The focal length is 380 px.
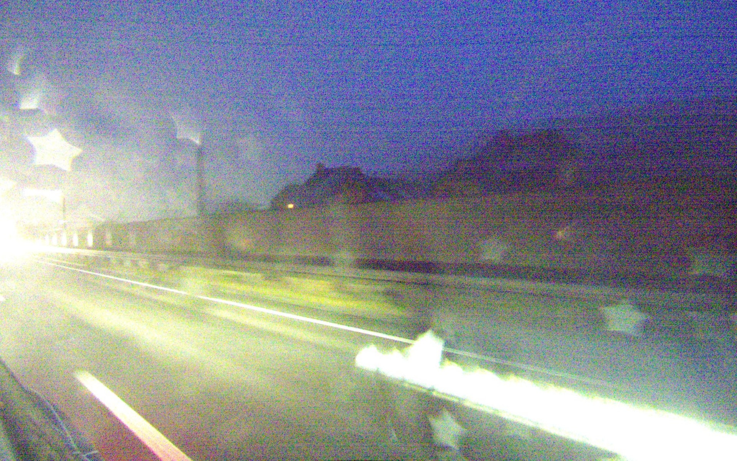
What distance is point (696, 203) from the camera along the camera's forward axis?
4.92 m

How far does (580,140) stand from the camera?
18.7 feet

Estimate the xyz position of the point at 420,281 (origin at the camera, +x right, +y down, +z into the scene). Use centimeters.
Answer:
(98, 87, 654)

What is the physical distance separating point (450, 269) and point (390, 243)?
4.91 feet

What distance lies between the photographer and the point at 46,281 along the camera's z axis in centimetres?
1326

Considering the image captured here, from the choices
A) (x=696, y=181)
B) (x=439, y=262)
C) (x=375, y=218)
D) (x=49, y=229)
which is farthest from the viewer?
(x=49, y=229)

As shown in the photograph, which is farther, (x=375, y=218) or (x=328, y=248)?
(x=328, y=248)

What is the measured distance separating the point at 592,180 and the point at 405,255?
3.61m

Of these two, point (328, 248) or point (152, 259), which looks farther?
point (152, 259)

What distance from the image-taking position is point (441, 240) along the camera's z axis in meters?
7.45

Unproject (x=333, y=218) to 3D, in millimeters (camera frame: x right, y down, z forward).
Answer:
(-715, -246, 9378)

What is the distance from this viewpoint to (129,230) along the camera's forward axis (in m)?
19.5

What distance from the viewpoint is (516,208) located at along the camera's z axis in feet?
21.4

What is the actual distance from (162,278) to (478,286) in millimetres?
12014

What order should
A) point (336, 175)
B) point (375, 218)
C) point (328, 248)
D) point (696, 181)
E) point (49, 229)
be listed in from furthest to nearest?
point (336, 175), point (49, 229), point (328, 248), point (375, 218), point (696, 181)

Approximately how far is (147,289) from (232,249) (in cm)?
273

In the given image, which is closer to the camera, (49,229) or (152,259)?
(152,259)

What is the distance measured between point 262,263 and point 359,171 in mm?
60026

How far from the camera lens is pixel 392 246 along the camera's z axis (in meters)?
8.21

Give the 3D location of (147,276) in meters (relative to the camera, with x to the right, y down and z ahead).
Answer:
(-8.22, 1.76, 14.59)

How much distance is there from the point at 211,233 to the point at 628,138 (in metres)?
12.3

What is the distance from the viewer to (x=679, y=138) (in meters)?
4.99

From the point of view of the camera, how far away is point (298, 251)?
10.4 meters
